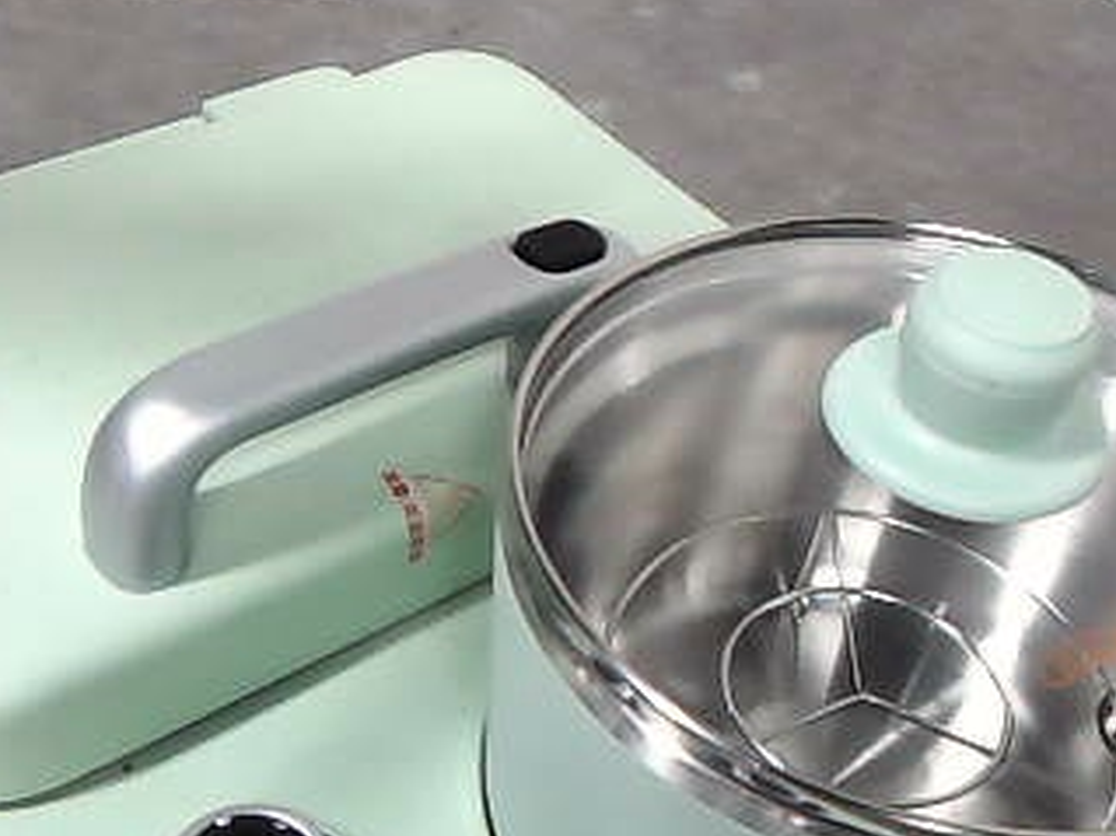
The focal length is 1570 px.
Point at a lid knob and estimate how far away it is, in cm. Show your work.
Pixel: (970, 407)
Edge pixels: (827, 384), (1100, 384)
Size in the image = 1100 - 827 = 273 px
Real size ≈ 4.4 cm
Distance = focal length * real size / size in the image = 1570 * 4.4 / 273 = 25.3 cm
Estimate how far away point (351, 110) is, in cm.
45.3
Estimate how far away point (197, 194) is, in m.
0.418
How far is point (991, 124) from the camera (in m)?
0.646
